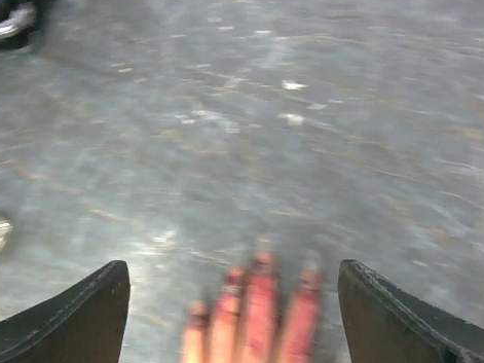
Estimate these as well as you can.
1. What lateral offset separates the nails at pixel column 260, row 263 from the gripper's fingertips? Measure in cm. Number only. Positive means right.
1.5
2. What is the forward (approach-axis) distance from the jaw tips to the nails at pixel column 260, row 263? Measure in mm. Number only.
67
